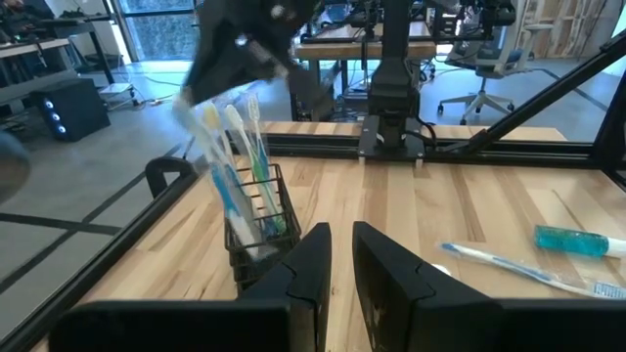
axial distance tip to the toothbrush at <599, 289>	18.7 cm
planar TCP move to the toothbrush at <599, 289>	Right: 30.1 cm; down: 17.7 cm
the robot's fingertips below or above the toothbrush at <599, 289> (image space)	Above
